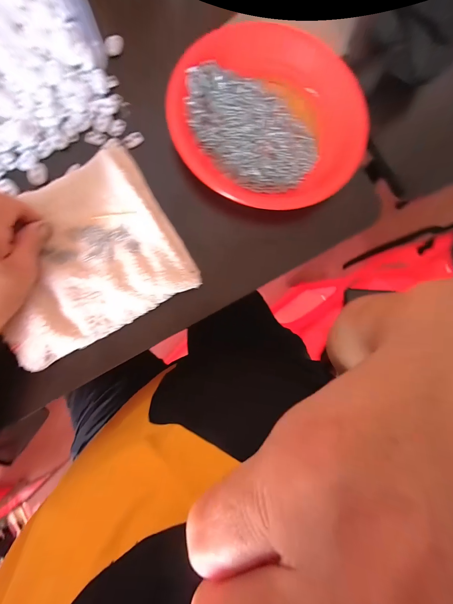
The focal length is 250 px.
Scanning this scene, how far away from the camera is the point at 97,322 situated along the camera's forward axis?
254mm

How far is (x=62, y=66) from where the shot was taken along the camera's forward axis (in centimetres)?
28.0

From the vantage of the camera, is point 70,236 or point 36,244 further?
point 70,236

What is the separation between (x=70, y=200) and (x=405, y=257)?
89.2 centimetres

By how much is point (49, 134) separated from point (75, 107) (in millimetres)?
43

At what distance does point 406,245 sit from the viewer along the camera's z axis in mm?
789

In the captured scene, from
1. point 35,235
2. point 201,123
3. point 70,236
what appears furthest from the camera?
point 201,123

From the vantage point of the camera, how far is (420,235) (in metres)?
0.740

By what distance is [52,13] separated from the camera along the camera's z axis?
10.63 inches

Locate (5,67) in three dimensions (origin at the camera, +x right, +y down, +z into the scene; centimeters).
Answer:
(-23.4, -24.9, 26.9)

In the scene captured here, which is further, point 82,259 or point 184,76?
point 184,76

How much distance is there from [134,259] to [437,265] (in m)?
0.789

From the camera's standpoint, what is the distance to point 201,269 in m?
0.331

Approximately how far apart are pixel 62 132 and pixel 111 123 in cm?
5.5

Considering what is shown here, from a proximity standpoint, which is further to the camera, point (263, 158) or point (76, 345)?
point (263, 158)

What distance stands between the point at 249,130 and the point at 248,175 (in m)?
0.057

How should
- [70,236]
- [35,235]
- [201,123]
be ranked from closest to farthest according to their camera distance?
1. [35,235]
2. [70,236]
3. [201,123]

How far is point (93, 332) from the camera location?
250 mm

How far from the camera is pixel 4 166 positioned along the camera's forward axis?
277 millimetres

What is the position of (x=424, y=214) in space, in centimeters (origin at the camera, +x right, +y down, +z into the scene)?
(98.2, -43.5, 126.0)

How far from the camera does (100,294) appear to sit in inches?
9.96

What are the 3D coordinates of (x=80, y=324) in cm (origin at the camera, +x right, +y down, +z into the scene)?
(-14.2, 2.2, 24.8)

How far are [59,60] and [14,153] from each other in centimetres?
11.5
